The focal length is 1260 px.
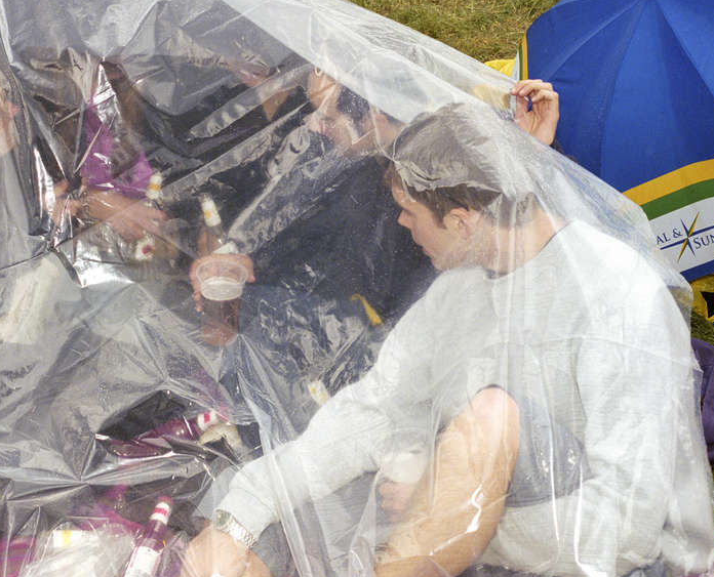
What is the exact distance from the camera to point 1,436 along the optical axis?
2.24 m

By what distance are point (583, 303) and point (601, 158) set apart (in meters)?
0.98

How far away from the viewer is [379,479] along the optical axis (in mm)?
2160

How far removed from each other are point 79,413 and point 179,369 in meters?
0.20

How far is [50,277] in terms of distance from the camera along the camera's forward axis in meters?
2.35

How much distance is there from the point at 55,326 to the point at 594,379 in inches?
38.9

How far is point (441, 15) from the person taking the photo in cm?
492

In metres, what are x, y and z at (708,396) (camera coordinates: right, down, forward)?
(0.77, 0.24, 2.92)

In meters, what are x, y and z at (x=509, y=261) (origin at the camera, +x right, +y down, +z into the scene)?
(0.26, -0.05, 2.18)

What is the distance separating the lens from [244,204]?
2.43m

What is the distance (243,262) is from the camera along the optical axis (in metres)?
2.42

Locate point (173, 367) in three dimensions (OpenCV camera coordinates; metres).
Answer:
(-0.35, 0.15, 2.36)

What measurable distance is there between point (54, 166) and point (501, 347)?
905mm

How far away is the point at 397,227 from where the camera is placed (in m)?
2.37

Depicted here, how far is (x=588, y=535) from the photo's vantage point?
2.02 metres

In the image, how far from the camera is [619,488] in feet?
6.79

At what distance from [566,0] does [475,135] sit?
116 centimetres

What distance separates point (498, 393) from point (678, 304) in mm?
437
